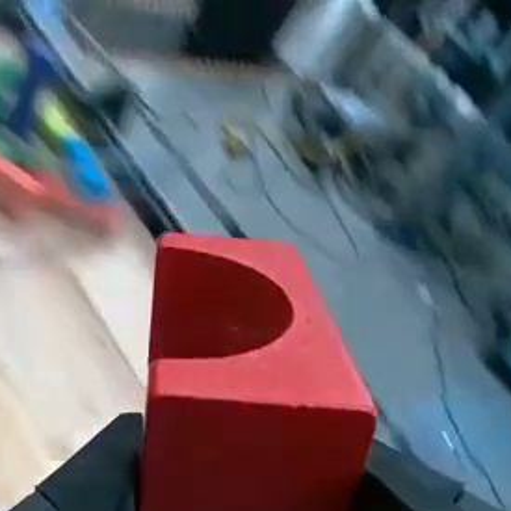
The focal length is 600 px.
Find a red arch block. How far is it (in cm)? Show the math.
Position in the image: (261, 402)
Edges: (150, 396), (374, 410)
Size in the image = sqrt((374 - 150)^2 + (410 - 396)^2) = 224 px
Physical size ≈ 2.9 cm
Distance from the camera = focal length * physical size / size in the image = 600 * 2.9 / 224 = 7.8 cm
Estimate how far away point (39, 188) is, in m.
0.461
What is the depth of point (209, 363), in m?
0.084
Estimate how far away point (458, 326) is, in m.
2.783
